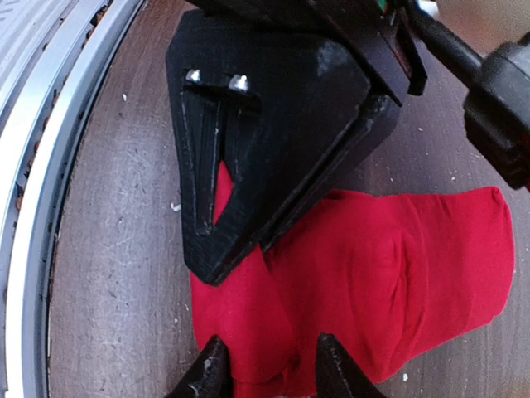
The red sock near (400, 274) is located 0.064 metres from the end effector's fingertips.
